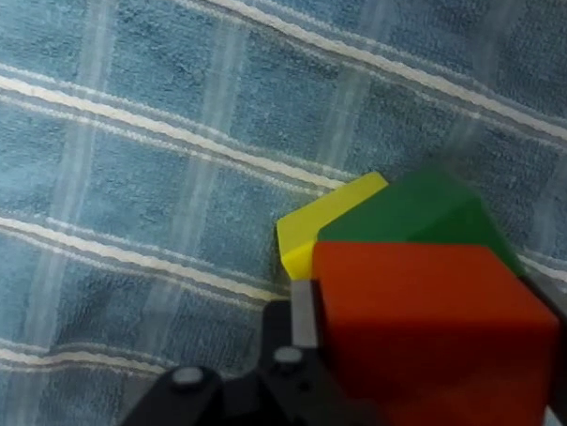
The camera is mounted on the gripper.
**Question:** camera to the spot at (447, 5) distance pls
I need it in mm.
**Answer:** 253 mm from the camera.

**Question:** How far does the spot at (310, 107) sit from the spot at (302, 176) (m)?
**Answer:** 0.029 m or so.

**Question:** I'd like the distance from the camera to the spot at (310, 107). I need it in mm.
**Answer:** Roughly 262 mm from the viewpoint.

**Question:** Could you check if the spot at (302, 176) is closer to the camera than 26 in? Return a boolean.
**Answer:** true

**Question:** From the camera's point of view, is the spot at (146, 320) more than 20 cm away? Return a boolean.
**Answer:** true

